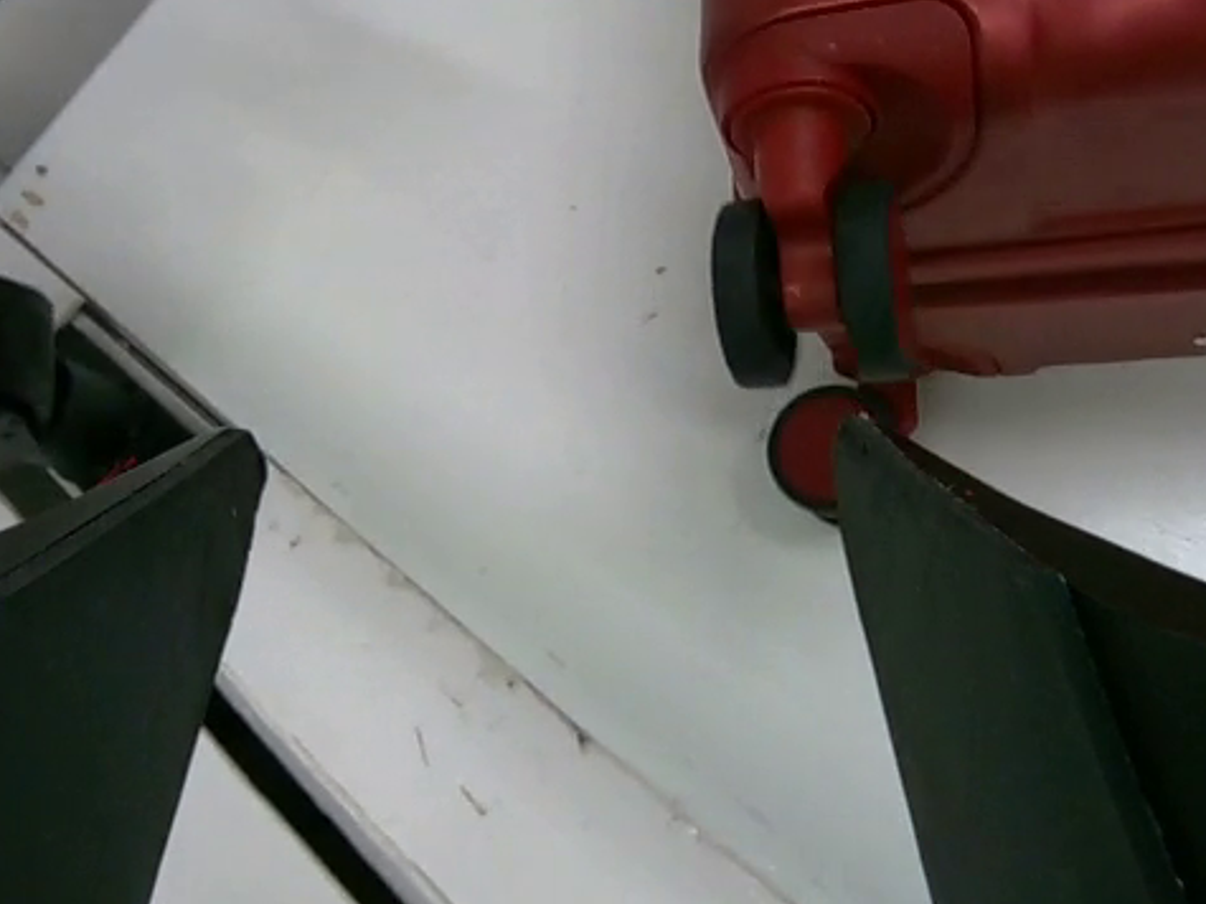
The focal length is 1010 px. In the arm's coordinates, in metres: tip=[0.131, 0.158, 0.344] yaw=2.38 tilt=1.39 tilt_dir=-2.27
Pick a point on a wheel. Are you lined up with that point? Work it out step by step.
Wheel: at (757, 333)
Going straight down, the gripper lands at: (851, 713)
Error right in the picture ≈ 0.013 m (measured parallel to the ground, though from here the point appears left of the landing spot)
Error up in the picture ≈ 0.072 m
Picture right, in the arm's axes = (cos(yaw), sin(yaw)) = (cos(2.38), sin(2.38)) = (-0.724, 0.690)
Picture up, in the arm's axes = (-sin(yaw), cos(yaw)) = (-0.690, -0.724)
Move = error right * picture right + error up * picture up = 0.013 * (-0.724, 0.690) + 0.072 * (-0.690, -0.724) = (-0.059, -0.043) m
Target = tip + move = (0.131, 0.158) + (-0.059, -0.043) = (0.072, 0.115) m
Length of the move = sqrt((-0.059)^2 + (-0.043)^2) = 0.073 m
Lined up (within 0.02 m)? 0.073 >= 0.02, so no
